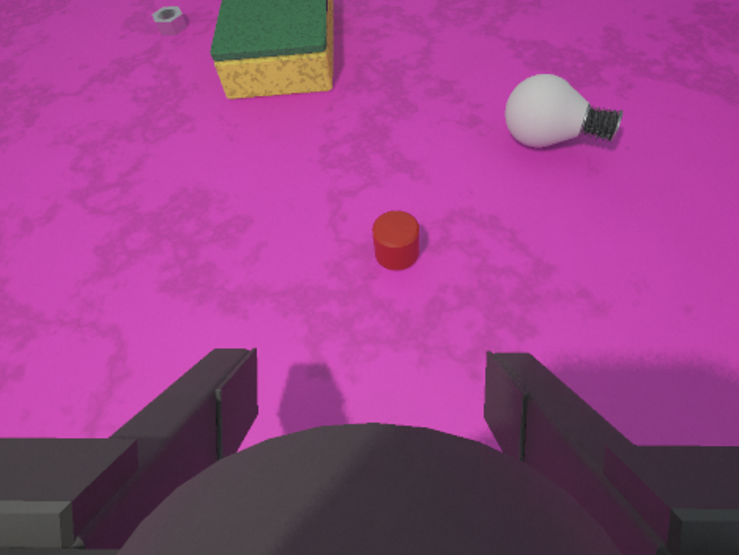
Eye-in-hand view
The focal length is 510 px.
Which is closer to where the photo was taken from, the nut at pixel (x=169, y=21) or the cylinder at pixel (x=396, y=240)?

cylinder

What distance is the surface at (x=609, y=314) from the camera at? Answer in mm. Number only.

218

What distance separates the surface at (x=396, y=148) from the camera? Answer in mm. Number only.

283

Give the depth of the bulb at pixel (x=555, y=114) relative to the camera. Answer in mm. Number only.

247

